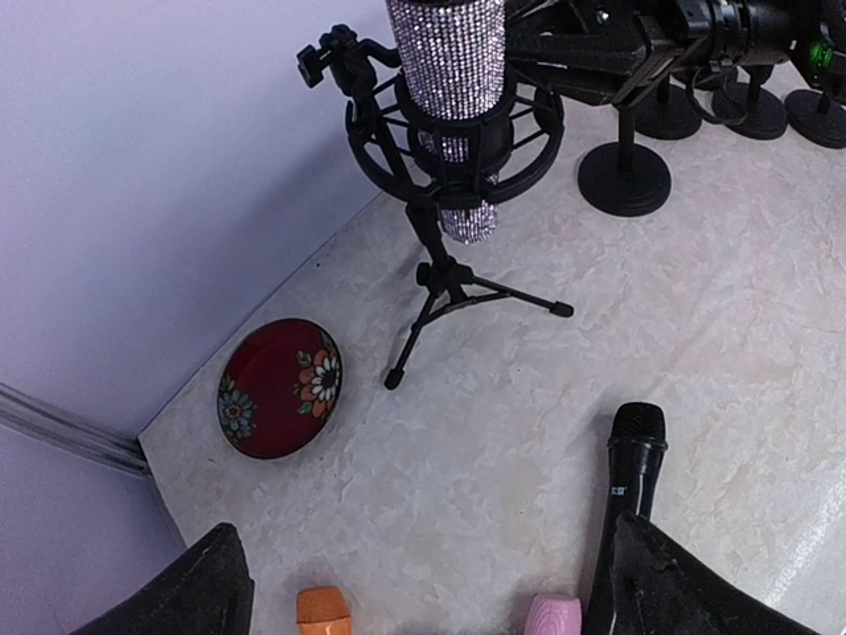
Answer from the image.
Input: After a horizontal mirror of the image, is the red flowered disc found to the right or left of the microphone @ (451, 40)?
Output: right
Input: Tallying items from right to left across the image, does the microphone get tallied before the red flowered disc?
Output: yes
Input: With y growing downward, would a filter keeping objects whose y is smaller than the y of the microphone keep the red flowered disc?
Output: no
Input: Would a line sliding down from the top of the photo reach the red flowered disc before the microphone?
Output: no
